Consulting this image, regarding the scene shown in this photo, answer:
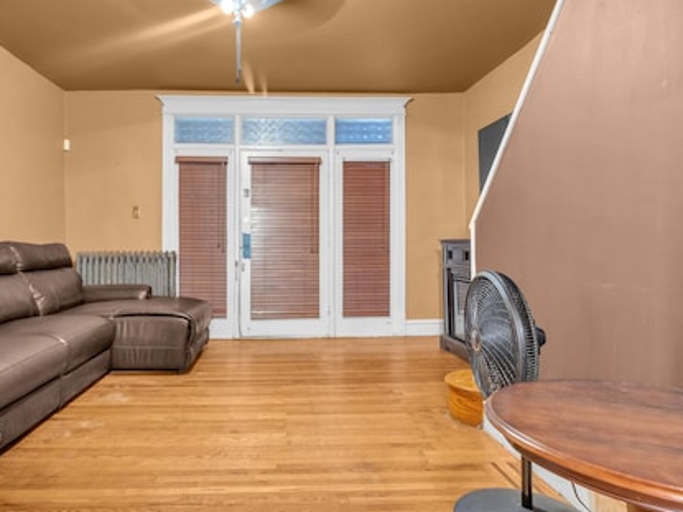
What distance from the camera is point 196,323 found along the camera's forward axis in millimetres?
3564

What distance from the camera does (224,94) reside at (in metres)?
4.70

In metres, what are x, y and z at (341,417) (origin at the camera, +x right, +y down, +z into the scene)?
(-0.01, 0.93, 2.67)

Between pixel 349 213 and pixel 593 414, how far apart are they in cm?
415

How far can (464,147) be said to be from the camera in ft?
17.0

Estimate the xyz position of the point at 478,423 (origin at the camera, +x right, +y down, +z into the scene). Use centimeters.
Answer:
(71, 90, 258)

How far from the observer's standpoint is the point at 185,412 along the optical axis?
2634mm

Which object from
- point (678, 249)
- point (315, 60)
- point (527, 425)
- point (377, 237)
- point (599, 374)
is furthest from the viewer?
point (377, 237)

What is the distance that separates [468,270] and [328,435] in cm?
212

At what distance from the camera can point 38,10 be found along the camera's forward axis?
293 centimetres

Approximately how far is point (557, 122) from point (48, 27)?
344cm

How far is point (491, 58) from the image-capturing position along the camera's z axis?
4.20 meters

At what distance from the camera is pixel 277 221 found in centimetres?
484

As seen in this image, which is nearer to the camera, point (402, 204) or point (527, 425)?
point (527, 425)

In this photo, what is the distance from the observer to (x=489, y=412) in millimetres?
973

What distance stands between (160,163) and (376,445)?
365 centimetres

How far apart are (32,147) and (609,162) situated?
4364 mm

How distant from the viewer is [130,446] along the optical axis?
215 cm

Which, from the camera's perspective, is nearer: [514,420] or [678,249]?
[514,420]

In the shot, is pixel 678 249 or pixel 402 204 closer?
pixel 678 249

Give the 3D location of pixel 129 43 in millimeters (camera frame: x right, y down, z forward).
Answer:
(-1711, -1703, 3504)

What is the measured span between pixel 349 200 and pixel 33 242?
3.13 metres

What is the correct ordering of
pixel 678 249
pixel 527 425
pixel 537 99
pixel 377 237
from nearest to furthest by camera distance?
1. pixel 527 425
2. pixel 678 249
3. pixel 537 99
4. pixel 377 237
